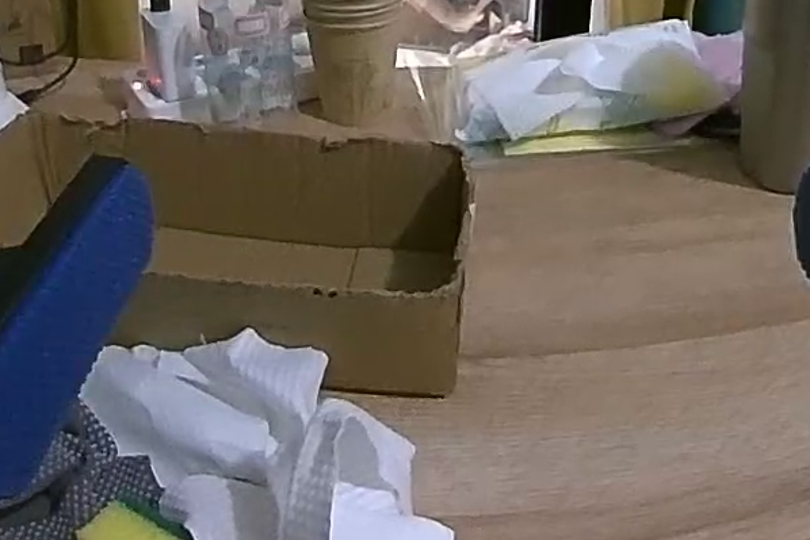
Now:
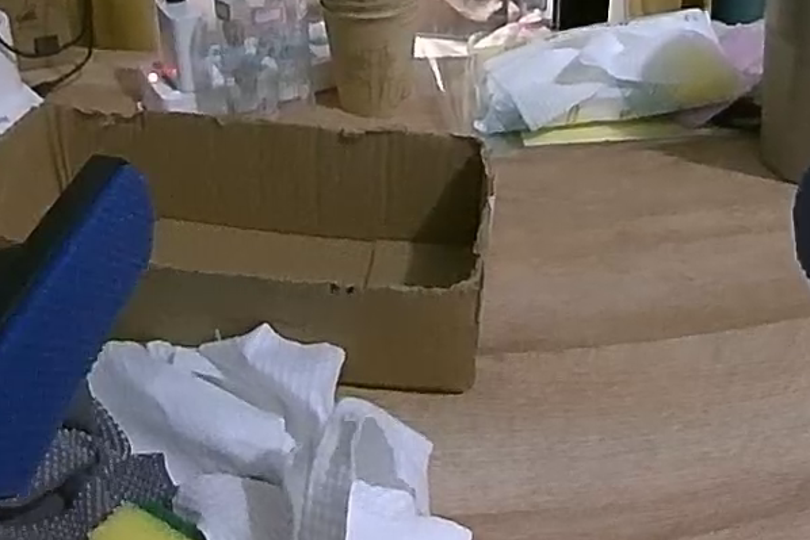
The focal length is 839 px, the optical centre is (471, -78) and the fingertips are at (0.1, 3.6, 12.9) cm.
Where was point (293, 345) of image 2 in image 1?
[276, 349]
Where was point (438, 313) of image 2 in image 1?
[419, 317]
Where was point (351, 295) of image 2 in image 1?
[333, 300]
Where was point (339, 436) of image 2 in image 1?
[322, 437]
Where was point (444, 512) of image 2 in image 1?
[427, 512]
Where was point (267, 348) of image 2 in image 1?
[250, 352]
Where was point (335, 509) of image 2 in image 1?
[318, 507]
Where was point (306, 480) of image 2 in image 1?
[289, 479]
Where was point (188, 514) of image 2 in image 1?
[176, 515]
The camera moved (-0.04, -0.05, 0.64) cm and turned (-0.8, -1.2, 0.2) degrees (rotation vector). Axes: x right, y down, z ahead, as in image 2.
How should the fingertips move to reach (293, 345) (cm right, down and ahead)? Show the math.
Match in image 1: (276, 349)
Lens distortion: too large to triangulate
Estimated depth ~ 31.3 cm
Right of the camera ~ -7.4 cm
Down from the camera ~ 17.7 cm
From the fingertips = (right, down, depth) - fingertips = (-7.4, 17.7, 31.3) - (0.1, 3.6, 12.9) = (-7.5, 14.1, 18.4) cm
Between the fingers? no
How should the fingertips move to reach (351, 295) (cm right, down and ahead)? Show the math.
Match in image 1: (333, 300)
Lens distortion: too large to triangulate
Estimated depth ~ 30.6 cm
Right of the camera ~ -4.7 cm
Down from the camera ~ 14.8 cm
From the fingertips = (right, down, depth) - fingertips = (-4.7, 14.8, 30.6) - (0.1, 3.6, 12.9) = (-4.8, 11.2, 17.7) cm
Between the fingers? no
